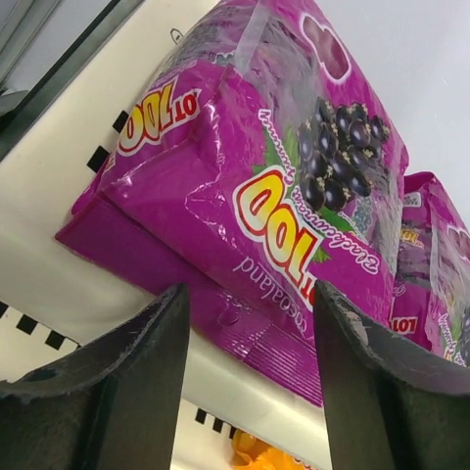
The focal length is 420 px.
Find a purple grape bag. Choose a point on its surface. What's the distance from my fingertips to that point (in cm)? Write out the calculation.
Where the fingertips would meet: at (249, 289), depth: about 14.9 cm
Purple grape bag: at (241, 200), depth: about 13.9 cm
Ahead = object depth - fingertip depth = 13.9 - 14.9 = -1.0 cm
Right of the fingertips: about -0.3 cm
Down from the fingertips: about -3.0 cm
Distance = sqrt(ahead^2 + right^2 + down^2) = sqrt((-1.0)^2 + (-0.3)^2 + (-3.0)^2) = 3.2 cm
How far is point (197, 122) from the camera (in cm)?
13.4
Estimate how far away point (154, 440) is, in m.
0.093
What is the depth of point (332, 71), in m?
0.194
